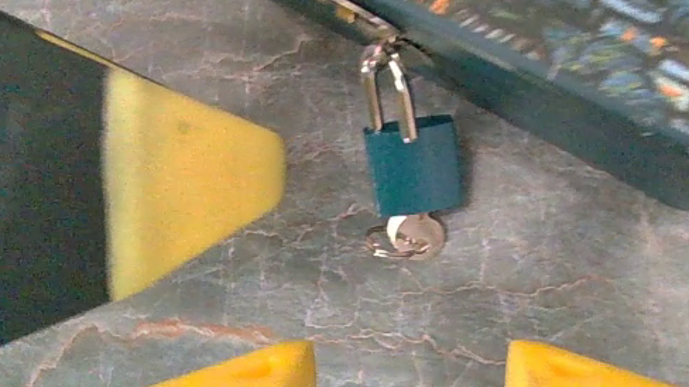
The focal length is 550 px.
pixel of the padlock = (414, 165)
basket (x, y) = Can't see any basket.
